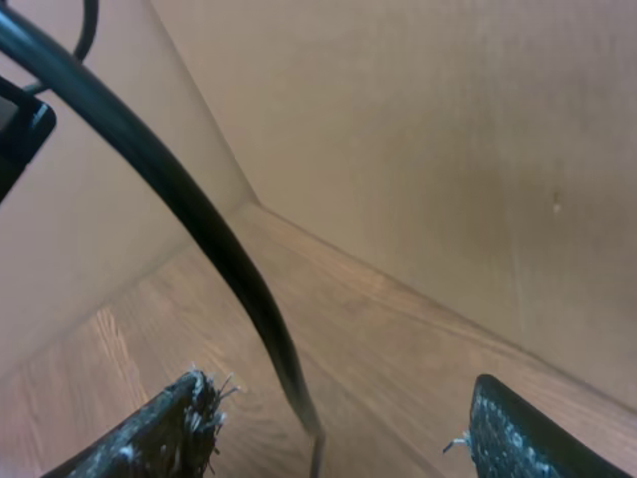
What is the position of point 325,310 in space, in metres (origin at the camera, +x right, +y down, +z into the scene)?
(0.012, 0.108, 0.660)

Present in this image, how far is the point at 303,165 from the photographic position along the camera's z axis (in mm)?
658

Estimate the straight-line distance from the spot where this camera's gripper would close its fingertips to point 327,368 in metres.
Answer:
0.499

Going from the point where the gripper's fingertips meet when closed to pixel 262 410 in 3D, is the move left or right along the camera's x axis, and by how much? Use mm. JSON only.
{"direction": "left", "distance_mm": 78}

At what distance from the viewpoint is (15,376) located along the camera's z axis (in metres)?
0.862

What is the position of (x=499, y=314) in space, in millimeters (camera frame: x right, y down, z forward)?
(205, 85, 473)

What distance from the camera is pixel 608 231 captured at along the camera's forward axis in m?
0.292

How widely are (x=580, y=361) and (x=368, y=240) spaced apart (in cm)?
31.8

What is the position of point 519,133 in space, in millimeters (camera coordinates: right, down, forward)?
(147, -77, 303)

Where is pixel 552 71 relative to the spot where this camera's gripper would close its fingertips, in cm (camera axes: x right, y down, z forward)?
(13.9, -13.8, 16.0)

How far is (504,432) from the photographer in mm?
74

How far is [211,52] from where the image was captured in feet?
2.211

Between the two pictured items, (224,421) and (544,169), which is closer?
(544,169)

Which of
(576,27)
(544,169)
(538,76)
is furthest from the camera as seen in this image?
(544,169)

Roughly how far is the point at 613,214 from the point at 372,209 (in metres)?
0.313

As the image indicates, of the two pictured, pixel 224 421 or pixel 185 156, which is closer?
pixel 224 421

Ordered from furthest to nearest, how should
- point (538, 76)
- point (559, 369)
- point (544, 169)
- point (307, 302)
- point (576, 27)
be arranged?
point (307, 302) → point (559, 369) → point (544, 169) → point (538, 76) → point (576, 27)

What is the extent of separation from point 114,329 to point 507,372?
2.335 ft

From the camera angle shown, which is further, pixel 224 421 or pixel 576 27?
pixel 224 421

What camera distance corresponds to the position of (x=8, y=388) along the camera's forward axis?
83.8 centimetres

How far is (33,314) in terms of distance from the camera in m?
0.881

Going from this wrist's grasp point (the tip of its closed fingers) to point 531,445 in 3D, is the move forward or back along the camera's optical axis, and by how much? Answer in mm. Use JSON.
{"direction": "back", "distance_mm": 30}

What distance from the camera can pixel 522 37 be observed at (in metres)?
0.257

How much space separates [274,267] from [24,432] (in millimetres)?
478

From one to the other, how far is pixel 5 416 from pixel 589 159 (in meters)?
0.948

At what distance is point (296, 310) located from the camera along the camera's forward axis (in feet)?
2.253

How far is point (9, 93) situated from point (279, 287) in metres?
0.633
